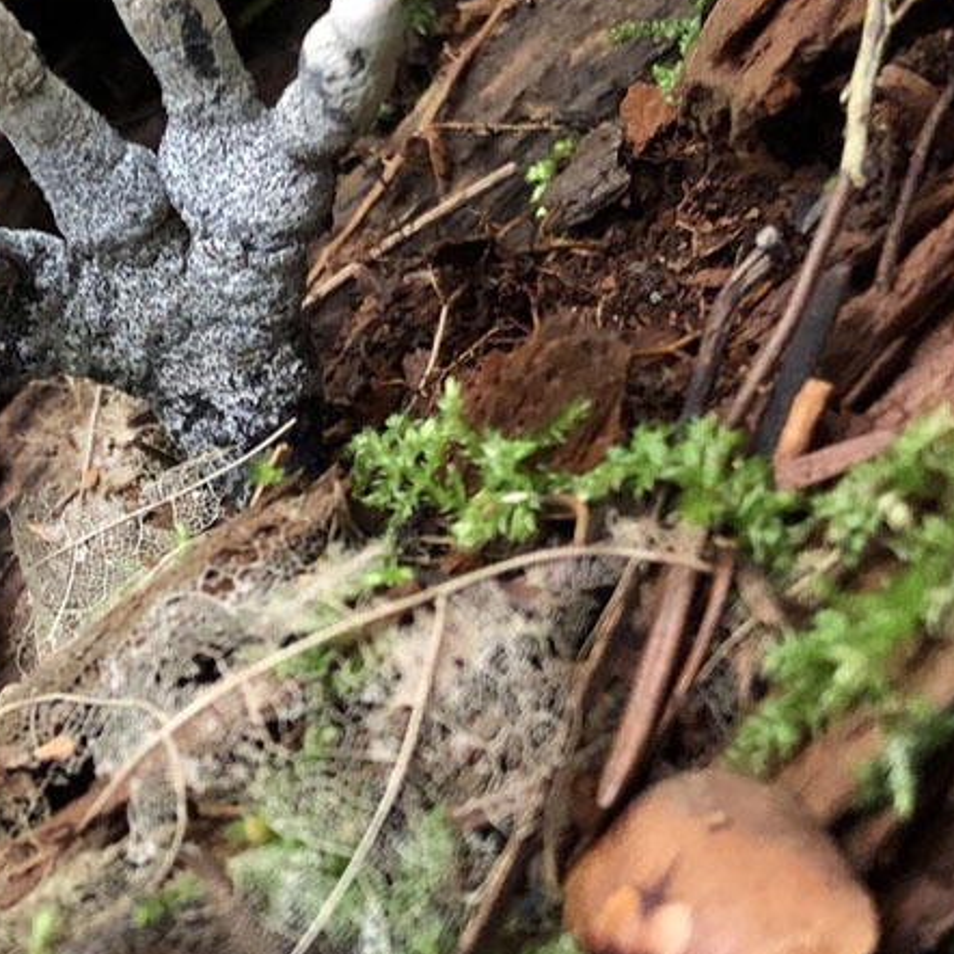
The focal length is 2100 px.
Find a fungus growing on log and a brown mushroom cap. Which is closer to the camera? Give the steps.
Fungus growing on log: pixel (132, 210), depth ≈ 19.5 cm
Brown mushroom cap: pixel (724, 896), depth ≈ 14.6 cm
Depths: 14.6 < 19.5
Closer to the camera: brown mushroom cap
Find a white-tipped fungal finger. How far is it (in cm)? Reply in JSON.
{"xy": [44, 117], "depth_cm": 19.1}
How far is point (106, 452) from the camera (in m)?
0.221
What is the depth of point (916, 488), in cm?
15.7
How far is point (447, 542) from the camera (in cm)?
17.4
